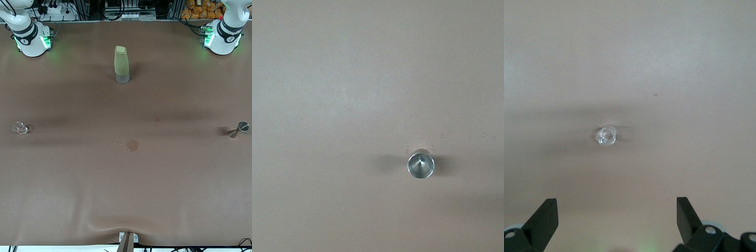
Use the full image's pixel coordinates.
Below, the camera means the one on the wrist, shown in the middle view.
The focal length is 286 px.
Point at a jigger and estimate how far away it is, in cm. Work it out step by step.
Position in the image: (419, 164)
Opposite edges: (421, 148), (421, 178)
Apparent size = 178 - 148 = 30 px
Real size: about 6.4 cm
Distance = focal length * real size / apparent size = 286 * 6.4 / 30 = 61.0 cm
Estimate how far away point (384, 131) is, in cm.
62.3
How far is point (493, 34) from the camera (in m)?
0.582
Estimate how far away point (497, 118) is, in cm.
60.8
